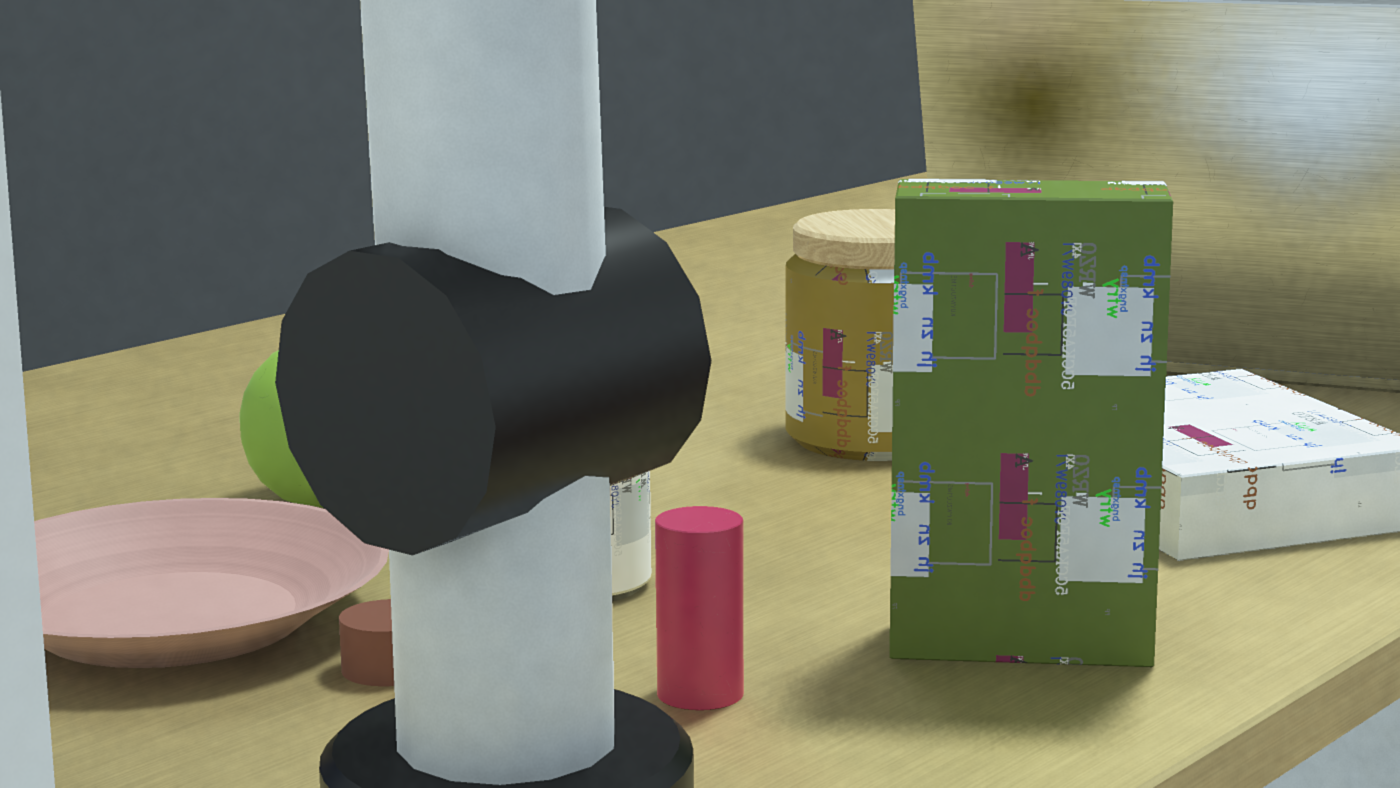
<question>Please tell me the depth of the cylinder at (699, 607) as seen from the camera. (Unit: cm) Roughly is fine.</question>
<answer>85</answer>
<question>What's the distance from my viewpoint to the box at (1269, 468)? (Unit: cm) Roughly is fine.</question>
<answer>102</answer>
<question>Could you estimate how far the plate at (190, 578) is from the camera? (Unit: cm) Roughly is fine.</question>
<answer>99</answer>
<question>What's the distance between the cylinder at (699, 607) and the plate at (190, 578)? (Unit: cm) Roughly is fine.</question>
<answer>25</answer>
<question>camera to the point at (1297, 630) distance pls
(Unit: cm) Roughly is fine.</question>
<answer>93</answer>
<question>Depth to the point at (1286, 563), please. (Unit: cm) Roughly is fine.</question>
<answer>101</answer>
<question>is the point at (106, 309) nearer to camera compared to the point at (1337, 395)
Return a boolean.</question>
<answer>False</answer>
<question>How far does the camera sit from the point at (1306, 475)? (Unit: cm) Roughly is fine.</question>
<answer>103</answer>
